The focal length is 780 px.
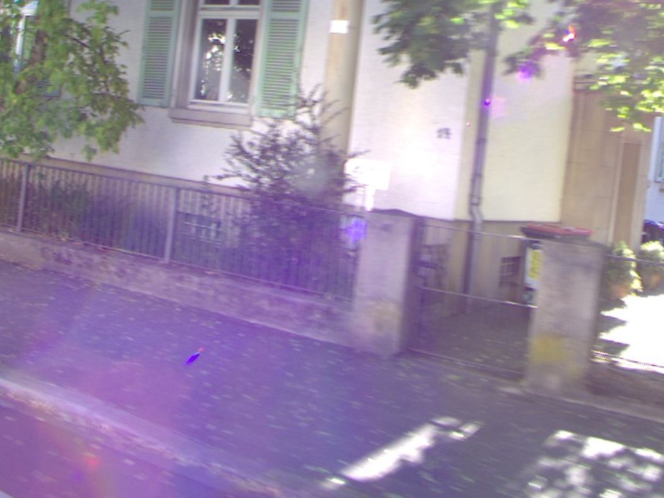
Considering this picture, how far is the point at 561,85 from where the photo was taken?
10.4m

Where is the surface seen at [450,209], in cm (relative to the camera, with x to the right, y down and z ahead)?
(127, -40, 821)

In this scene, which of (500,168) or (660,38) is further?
(500,168)

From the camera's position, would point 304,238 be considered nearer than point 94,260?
Yes

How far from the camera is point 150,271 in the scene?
25.3 feet

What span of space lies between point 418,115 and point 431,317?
2.12 metres

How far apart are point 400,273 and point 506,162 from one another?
3.46m

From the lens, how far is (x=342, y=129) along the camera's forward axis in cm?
731

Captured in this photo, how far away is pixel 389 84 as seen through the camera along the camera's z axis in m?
8.61

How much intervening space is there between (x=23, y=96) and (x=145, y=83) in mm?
2261

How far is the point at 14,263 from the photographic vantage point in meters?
8.64

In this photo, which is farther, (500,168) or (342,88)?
(500,168)

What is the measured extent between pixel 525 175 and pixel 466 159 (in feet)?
5.72

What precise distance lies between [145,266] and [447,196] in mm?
3131

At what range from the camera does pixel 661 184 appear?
649 inches

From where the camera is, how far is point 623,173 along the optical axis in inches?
492

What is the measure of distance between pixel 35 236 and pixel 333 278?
3691mm

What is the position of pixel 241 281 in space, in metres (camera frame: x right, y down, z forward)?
(-0.84, 0.28, 7.48)

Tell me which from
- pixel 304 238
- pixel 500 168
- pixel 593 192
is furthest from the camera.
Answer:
pixel 593 192

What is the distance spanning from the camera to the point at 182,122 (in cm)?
1030

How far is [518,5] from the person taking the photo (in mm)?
5232

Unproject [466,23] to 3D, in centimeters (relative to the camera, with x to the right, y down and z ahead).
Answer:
(87, -140, 486)

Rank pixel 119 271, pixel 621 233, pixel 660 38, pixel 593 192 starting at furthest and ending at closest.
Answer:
1. pixel 621 233
2. pixel 593 192
3. pixel 119 271
4. pixel 660 38
